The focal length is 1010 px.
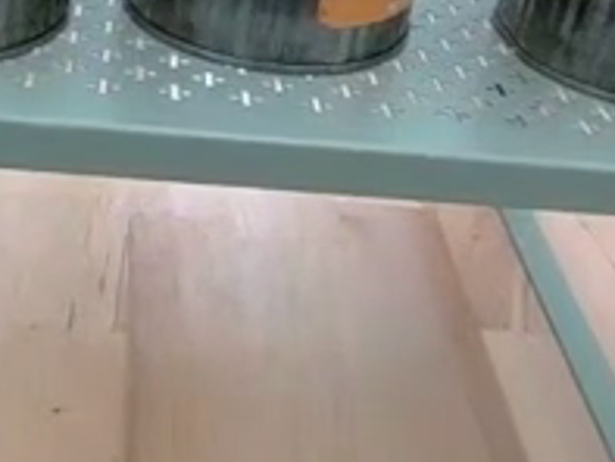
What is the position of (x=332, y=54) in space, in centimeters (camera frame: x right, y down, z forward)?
(0.6, -4.3, 24.1)

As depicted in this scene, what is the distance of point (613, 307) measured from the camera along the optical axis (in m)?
0.469

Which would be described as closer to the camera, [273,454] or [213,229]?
[273,454]

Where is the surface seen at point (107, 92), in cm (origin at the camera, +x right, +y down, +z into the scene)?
(-4.4, -3.1, 22.0)

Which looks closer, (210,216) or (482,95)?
(482,95)

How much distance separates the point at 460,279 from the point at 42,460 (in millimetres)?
209

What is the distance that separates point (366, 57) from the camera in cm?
24.9

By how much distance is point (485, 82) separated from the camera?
0.844ft

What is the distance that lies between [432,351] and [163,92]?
22.9cm

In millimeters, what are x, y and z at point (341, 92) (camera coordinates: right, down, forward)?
(8, -33, 239)

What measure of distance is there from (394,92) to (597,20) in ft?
0.177

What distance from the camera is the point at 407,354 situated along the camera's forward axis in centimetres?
41.8

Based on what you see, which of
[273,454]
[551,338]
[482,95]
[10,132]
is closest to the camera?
[10,132]

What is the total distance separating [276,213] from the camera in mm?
481

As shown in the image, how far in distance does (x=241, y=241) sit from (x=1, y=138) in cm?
25.4

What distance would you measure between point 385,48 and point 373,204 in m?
0.251

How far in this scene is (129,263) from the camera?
1.405 feet

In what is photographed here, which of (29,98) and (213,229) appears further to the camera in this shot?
(213,229)

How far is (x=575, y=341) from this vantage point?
0.443m

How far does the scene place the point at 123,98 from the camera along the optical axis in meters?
0.218

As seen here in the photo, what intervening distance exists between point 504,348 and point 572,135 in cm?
20.3

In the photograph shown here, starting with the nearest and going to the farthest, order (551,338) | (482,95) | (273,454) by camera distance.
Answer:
(482,95) < (273,454) < (551,338)

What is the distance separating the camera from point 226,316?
41.3 cm
